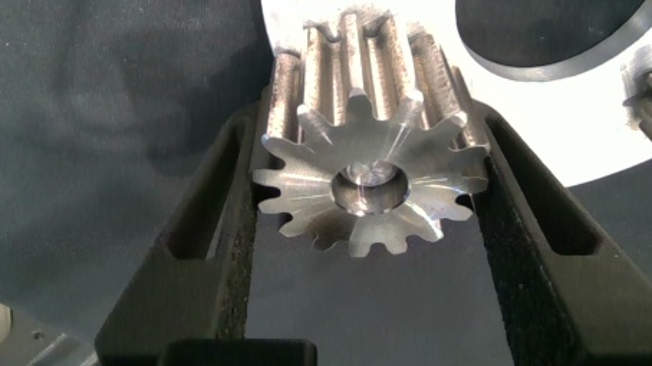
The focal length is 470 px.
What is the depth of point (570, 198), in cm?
8.4
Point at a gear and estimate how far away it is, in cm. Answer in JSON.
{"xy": [375, 142], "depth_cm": 9.1}
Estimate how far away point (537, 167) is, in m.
0.09
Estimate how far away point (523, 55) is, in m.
0.12
